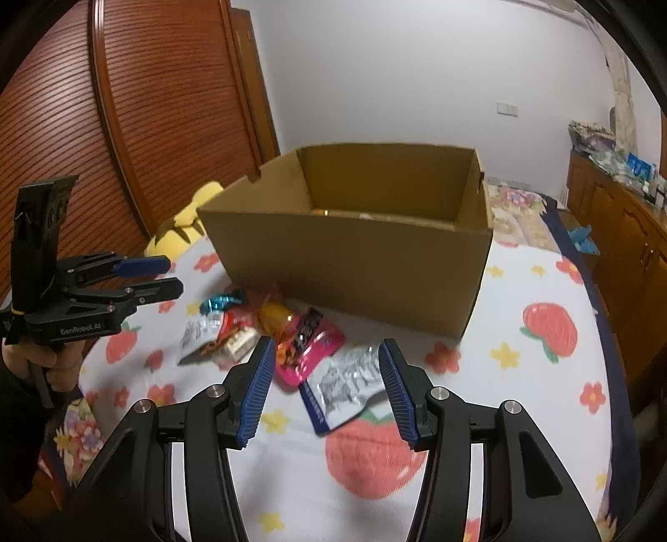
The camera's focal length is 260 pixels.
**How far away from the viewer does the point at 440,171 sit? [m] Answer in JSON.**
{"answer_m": 0.330}

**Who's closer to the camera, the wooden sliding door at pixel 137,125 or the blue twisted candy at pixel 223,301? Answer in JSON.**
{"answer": "blue twisted candy"}

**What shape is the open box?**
rectangular

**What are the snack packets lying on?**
a white sheet with a fruit and flower print

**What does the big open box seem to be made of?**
cardboard

